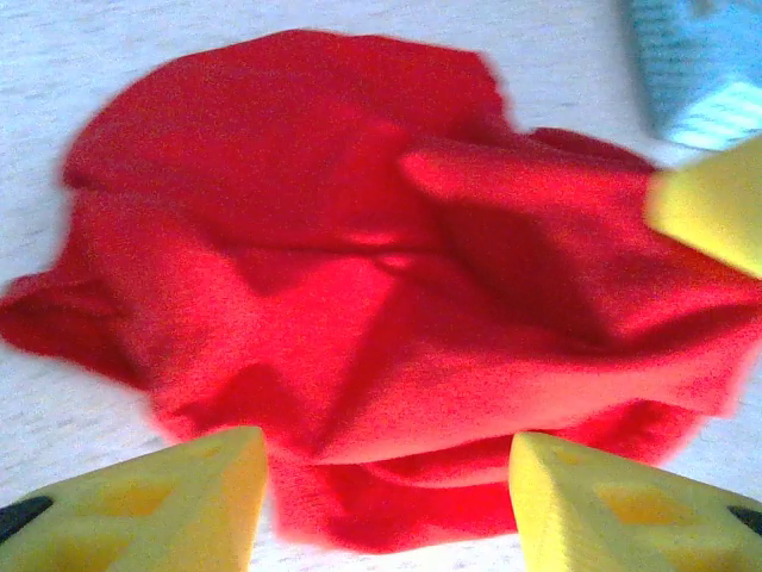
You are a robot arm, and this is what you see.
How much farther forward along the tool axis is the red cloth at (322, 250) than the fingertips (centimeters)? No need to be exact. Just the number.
12
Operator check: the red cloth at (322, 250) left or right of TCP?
left
